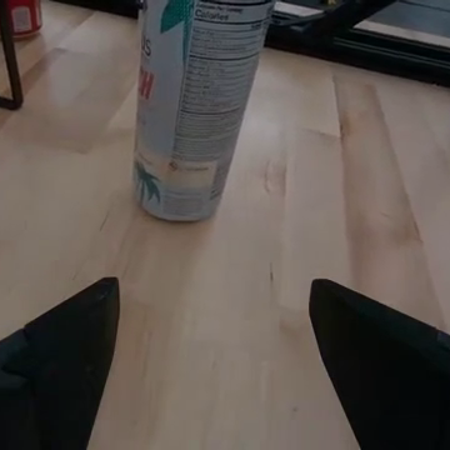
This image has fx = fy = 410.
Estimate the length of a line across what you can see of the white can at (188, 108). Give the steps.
Real span ≈ 5.3 cm
Opposite edges: (137, 106), (244, 111)
Span in pixels = √((244 - 137)² + (111 - 106)²) = 107 px
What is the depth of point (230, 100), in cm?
19.2
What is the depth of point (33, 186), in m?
0.252
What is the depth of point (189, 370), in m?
0.182
